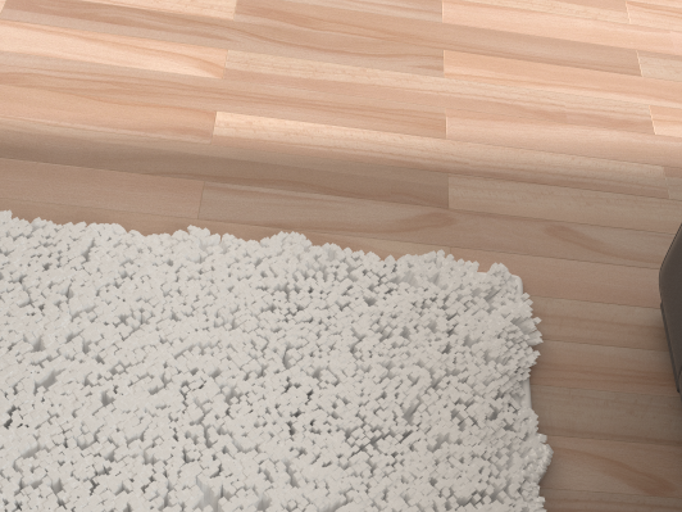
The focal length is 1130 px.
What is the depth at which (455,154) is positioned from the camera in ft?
6.64

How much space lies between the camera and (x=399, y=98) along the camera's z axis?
6.89 feet

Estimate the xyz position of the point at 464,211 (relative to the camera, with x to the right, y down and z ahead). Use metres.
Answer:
(0.21, -0.08, 1.94)

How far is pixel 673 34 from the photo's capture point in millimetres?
2348

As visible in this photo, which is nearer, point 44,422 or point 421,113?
point 44,422

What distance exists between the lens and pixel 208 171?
1.92 m

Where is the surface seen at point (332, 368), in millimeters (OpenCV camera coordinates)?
(-10, 160, 1660)

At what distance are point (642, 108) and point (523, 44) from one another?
0.91ft

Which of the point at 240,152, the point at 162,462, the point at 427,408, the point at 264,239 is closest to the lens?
the point at 162,462

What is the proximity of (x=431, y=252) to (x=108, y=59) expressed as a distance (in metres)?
0.70

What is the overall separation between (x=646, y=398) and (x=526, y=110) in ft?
2.10

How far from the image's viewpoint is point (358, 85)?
6.92ft

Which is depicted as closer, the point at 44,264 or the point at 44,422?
the point at 44,422

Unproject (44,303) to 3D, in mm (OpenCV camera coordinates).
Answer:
(-420, 64, 1676)

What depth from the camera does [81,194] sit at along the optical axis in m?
1.86

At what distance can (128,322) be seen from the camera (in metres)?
1.67

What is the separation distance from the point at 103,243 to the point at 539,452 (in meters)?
0.72

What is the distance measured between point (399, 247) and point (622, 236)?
40cm

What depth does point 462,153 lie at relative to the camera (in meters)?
2.03

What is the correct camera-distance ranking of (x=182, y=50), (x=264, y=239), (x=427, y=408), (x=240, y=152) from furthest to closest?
(x=182, y=50), (x=240, y=152), (x=264, y=239), (x=427, y=408)

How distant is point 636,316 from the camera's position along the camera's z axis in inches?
72.3

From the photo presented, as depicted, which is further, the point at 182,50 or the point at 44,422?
the point at 182,50

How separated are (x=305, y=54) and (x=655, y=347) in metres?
0.86
